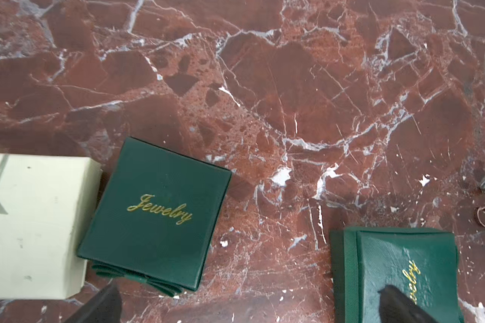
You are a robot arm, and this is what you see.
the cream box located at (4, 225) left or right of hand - left
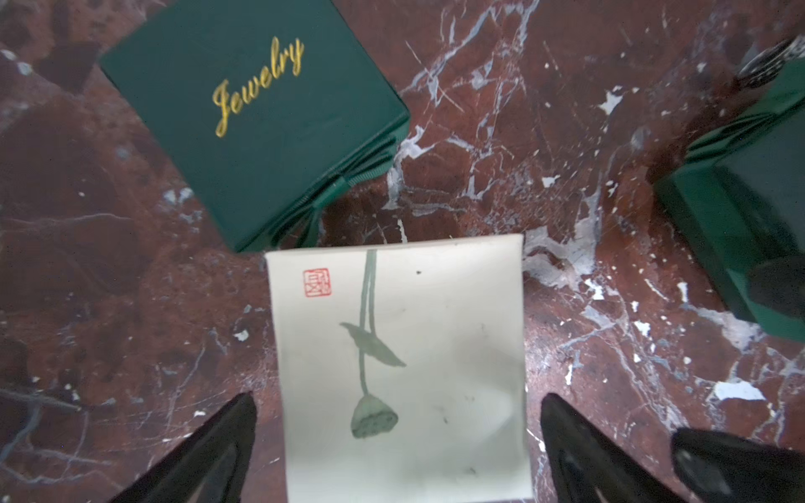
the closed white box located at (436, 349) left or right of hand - right
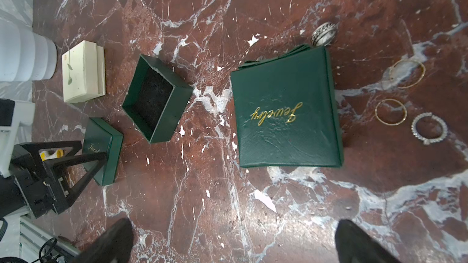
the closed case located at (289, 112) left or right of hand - right
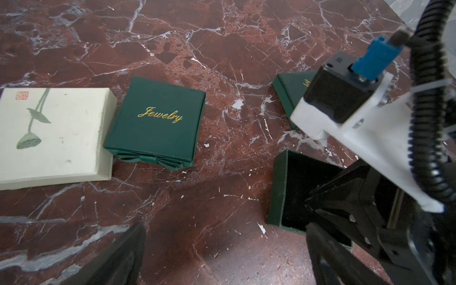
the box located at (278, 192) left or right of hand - right
